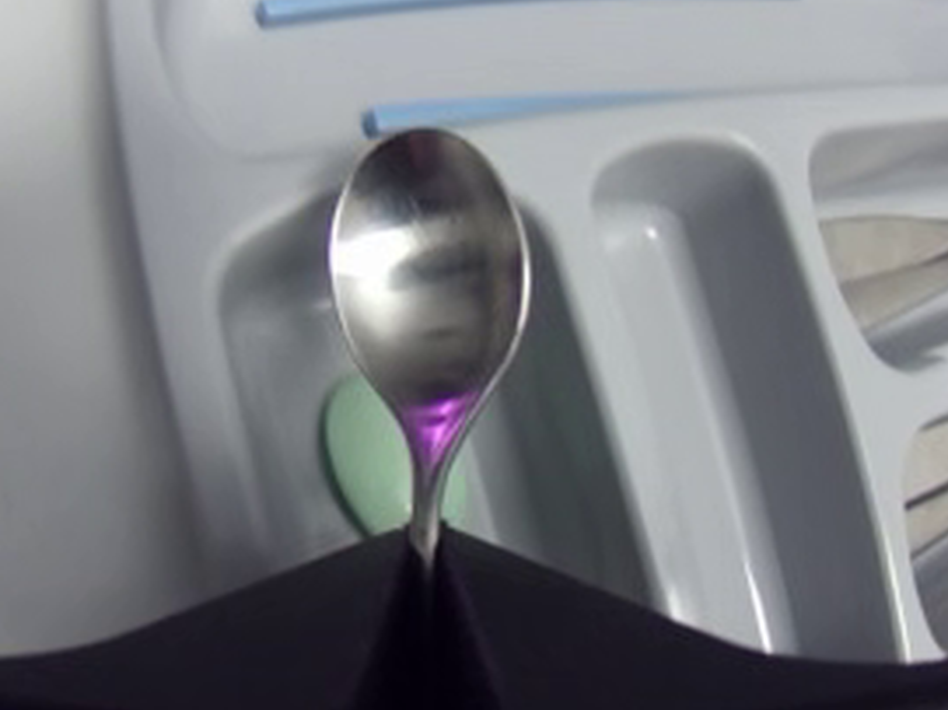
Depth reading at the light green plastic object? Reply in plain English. 14.6cm, roughly.
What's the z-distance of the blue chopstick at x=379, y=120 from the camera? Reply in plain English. 17.0cm, roughly.
